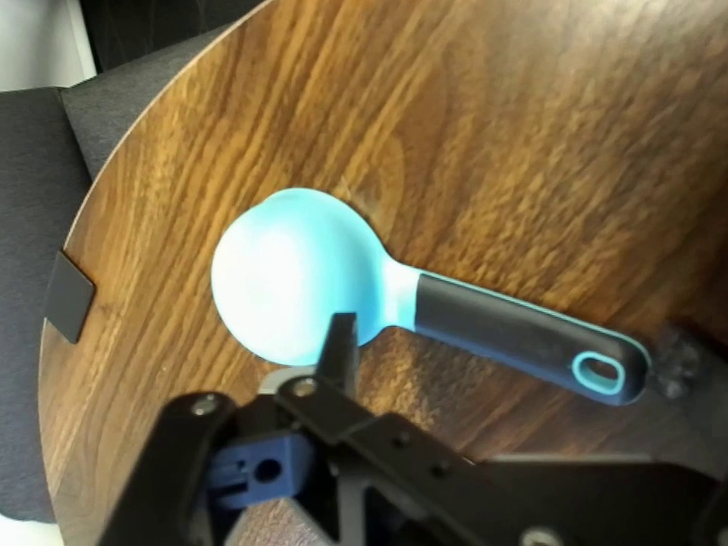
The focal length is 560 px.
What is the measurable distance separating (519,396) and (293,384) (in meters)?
0.093

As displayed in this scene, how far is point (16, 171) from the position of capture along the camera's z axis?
1237 millimetres

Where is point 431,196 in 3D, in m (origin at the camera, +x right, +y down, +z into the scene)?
(0.021, -0.024, 0.171)

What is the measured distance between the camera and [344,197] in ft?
0.616

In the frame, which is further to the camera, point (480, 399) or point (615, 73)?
point (480, 399)

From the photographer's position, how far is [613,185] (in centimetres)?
14.3

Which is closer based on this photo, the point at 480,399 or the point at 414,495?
the point at 414,495

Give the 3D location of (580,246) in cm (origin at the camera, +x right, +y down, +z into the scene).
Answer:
(6.1, -0.8, 15.3)

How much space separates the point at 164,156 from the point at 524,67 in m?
0.144

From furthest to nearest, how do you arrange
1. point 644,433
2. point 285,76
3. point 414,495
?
point 285,76
point 644,433
point 414,495

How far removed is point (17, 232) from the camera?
1.231m

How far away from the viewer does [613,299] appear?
0.153 meters

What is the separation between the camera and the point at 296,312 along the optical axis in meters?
0.180

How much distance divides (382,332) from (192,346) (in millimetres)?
104

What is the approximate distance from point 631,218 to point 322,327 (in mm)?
98

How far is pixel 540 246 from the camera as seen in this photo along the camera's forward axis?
15.9cm

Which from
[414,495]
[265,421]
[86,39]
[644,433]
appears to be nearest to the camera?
[414,495]

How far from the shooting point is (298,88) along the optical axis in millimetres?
182

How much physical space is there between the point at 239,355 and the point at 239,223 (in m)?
0.077

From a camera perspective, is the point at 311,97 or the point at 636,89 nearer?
the point at 636,89

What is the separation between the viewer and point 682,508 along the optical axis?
82 millimetres

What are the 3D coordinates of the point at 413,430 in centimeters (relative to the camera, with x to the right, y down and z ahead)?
(0.8, 2.7, 9.4)

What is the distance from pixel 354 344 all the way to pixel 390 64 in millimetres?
82
